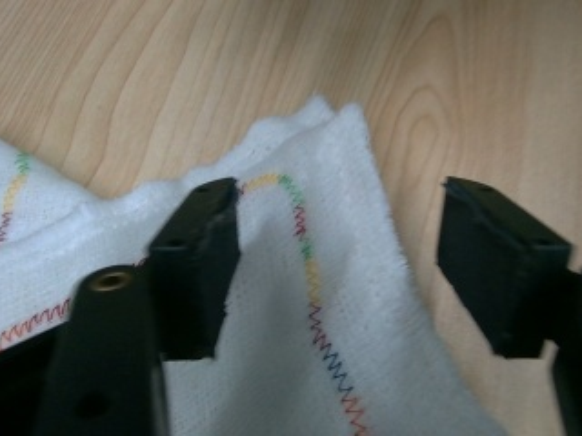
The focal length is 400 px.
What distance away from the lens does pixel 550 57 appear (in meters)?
0.149

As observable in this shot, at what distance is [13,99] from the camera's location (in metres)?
0.164

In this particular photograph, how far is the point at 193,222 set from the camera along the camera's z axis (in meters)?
0.080

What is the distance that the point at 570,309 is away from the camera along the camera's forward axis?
0.067m

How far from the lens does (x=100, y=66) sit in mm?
167

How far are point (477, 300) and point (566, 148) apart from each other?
88 mm

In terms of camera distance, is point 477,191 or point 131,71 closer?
point 477,191

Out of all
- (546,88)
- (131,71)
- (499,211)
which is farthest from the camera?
(131,71)

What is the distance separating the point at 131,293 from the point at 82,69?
13.7cm

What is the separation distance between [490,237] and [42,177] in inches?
5.15

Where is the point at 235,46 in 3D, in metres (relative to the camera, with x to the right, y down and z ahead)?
(-0.023, -0.071, 0.164)

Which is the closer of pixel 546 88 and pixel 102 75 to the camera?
pixel 546 88

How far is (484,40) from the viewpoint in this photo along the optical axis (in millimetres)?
154

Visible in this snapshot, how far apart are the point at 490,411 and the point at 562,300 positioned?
53 millimetres

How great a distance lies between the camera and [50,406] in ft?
0.162

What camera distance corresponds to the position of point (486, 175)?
132 millimetres

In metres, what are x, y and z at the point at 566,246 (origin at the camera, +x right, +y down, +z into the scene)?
(0.048, 0.005, 0.066)

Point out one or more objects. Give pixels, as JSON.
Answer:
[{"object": "coloured zigzag stitching", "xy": [308, 255]}]
